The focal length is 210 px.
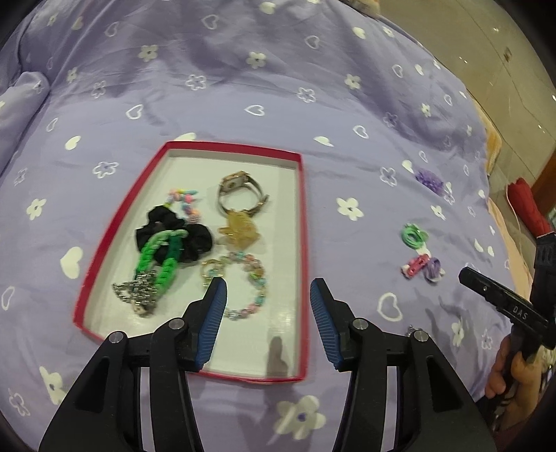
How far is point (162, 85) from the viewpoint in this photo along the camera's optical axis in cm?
32.4

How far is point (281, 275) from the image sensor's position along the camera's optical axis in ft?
0.700

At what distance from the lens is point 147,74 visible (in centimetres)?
30.7

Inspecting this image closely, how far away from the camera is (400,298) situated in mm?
218

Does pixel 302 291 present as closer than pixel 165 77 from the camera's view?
Yes

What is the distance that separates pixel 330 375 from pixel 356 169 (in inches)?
12.55

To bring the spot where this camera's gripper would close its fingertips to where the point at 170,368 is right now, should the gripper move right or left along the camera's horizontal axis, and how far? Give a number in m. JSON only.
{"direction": "left", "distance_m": 0.031}

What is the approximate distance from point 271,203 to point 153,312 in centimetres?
18.8

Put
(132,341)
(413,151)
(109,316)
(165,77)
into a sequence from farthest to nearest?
(413,151), (165,77), (109,316), (132,341)

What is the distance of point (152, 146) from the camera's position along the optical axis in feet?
0.970

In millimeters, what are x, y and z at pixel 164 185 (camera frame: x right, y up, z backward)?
(-143, 59, -266)

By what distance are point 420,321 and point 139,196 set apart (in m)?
0.391

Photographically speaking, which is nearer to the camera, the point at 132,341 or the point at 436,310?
the point at 132,341

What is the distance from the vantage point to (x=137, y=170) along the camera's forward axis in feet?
0.864

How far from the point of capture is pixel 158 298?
0.590ft

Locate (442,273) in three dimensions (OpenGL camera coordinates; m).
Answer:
(0.274, -0.071, -0.250)

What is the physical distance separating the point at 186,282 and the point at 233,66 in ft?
1.405

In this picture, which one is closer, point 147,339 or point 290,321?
point 147,339

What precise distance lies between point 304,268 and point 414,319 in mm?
163

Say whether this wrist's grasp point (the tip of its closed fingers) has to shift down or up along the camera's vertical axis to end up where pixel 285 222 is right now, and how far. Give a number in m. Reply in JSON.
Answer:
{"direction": "up", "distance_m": 0.043}

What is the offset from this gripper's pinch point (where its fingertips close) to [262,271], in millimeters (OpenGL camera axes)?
(-5, -7, -76)

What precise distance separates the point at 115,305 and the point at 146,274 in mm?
53

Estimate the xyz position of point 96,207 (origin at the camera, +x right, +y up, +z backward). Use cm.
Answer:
(-22.5, 2.7, -21.3)

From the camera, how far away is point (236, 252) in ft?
0.722

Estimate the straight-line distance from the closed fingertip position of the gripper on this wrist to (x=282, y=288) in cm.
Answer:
7.9

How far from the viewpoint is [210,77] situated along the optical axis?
359 millimetres

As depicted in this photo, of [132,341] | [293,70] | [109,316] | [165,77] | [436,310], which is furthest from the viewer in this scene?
[293,70]
